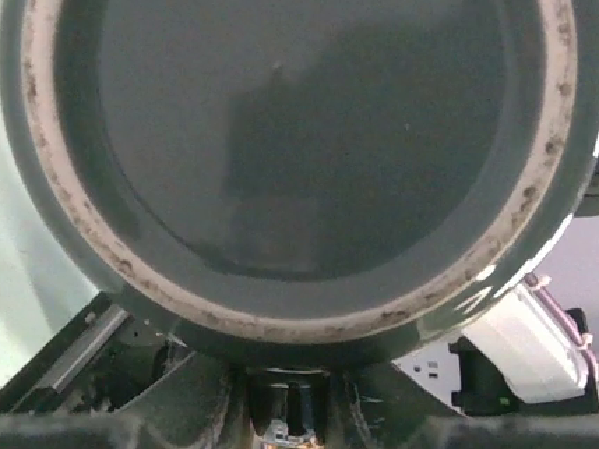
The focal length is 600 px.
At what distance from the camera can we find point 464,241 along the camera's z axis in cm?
8.1

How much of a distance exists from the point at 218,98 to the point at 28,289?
0.49 m

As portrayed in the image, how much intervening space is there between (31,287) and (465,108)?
51.2cm

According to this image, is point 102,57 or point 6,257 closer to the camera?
point 102,57

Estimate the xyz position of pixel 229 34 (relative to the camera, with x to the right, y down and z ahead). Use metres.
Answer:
(-0.010, -0.026, 0.084)

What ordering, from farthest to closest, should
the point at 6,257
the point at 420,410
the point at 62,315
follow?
1. the point at 62,315
2. the point at 6,257
3. the point at 420,410

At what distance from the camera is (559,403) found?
462mm

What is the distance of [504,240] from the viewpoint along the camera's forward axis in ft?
0.26

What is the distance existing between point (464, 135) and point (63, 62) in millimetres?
57

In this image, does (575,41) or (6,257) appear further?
(6,257)

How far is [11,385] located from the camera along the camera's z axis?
0.49 meters

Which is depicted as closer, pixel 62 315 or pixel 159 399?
pixel 159 399

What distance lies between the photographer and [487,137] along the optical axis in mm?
82

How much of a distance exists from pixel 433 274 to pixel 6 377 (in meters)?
0.49

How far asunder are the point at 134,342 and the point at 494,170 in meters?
0.58

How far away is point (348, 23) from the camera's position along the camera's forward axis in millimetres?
82

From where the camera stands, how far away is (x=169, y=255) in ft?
0.29

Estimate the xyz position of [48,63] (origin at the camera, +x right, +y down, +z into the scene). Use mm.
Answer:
(-35, -22, 83)

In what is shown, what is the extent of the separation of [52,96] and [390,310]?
0.06 metres

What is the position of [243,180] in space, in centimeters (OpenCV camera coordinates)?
(-0.8, -0.6, 8.7)

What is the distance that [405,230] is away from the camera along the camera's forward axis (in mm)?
85

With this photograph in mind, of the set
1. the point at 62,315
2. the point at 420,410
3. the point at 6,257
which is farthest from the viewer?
the point at 62,315

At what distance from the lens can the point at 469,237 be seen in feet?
0.27
